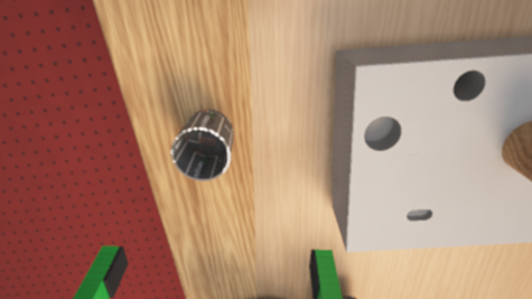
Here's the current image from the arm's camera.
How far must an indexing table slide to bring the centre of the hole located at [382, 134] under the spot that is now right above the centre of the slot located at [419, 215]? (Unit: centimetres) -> Approx. 6 centimeters
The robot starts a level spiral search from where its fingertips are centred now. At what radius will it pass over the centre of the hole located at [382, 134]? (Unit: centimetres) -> Approx. 9 centimeters
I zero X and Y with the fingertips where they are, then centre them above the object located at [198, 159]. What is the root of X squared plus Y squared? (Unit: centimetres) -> Approx. 2 centimeters
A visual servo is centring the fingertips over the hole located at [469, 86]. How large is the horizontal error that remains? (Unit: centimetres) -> Approx. 13 centimeters
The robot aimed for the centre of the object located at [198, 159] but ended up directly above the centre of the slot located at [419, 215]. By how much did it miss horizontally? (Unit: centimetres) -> Approx. 13 centimeters
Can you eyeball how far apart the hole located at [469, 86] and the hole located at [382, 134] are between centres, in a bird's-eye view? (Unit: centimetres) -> Approx. 5 centimeters
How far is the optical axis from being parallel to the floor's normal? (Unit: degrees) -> Approx. 24°
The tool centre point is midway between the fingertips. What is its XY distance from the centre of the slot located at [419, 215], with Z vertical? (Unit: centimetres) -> Approx. 11 centimeters
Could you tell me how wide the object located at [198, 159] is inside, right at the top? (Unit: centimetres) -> Approx. 3 centimeters
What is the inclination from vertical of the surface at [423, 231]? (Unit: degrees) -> Approx. 90°
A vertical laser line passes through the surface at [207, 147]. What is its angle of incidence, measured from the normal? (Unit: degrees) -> Approx. 1°
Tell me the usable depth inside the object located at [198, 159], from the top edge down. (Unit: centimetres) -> Approx. 3 centimeters
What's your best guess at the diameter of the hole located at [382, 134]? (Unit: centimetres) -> Approx. 2 centimeters
